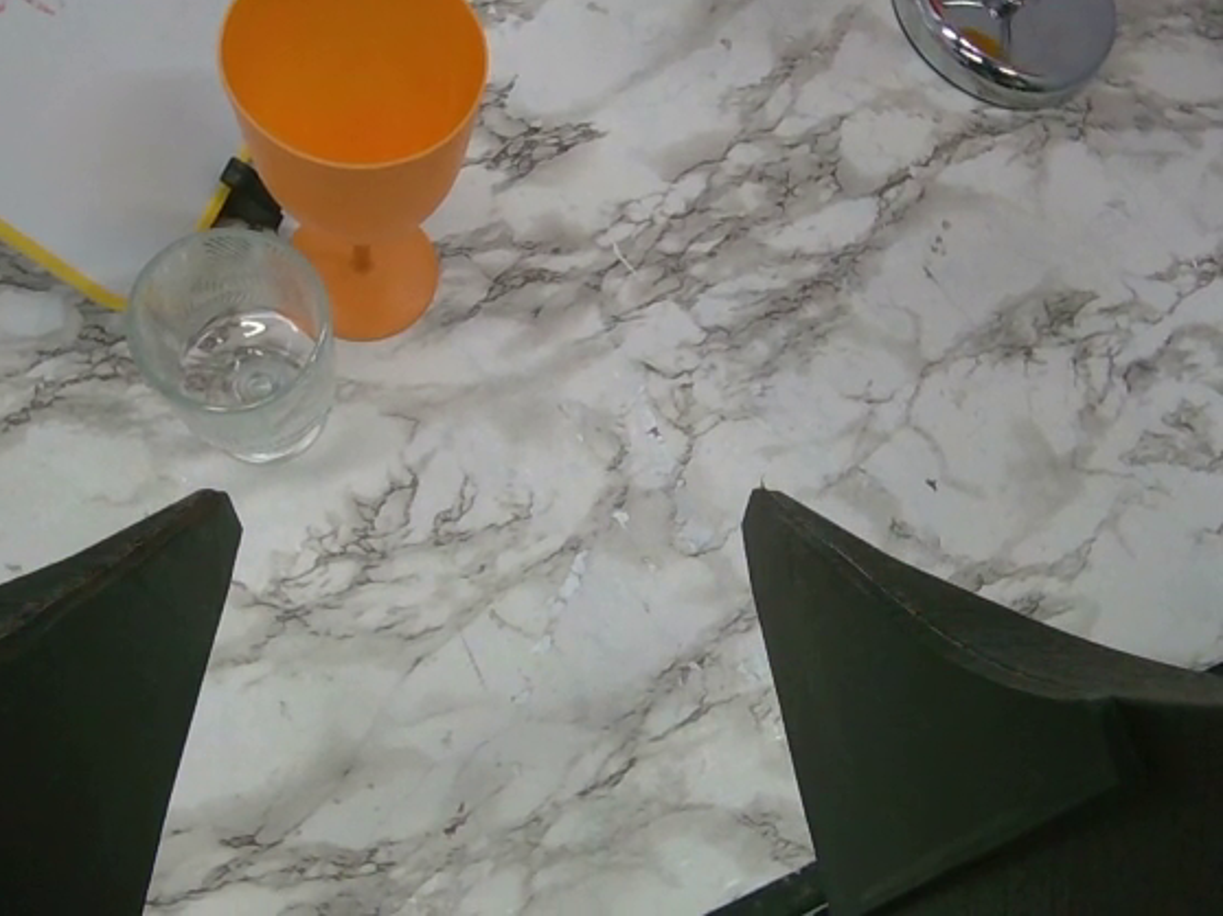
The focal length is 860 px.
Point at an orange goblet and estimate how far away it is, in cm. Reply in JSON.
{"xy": [353, 51], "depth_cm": 31.4}
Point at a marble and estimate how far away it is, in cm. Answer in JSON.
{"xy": [748, 257], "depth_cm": 46.8}
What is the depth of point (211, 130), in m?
0.390
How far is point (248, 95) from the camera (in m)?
0.287
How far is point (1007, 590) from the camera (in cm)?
44.2
